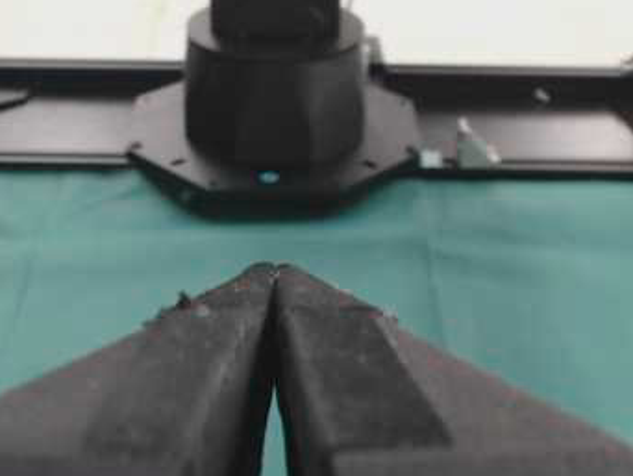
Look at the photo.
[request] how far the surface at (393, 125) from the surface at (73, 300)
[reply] Looks like 10.1 in.
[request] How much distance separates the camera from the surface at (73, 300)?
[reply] It's roughly 23.1 in from the lens.
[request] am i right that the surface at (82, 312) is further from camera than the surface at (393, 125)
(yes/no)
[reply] no
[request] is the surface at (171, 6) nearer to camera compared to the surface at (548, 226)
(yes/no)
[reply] no
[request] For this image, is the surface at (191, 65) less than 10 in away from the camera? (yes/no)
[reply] no
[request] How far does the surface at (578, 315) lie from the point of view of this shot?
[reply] Estimated at 24.1 in.
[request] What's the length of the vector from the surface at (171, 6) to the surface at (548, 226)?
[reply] I get 81.7 in.
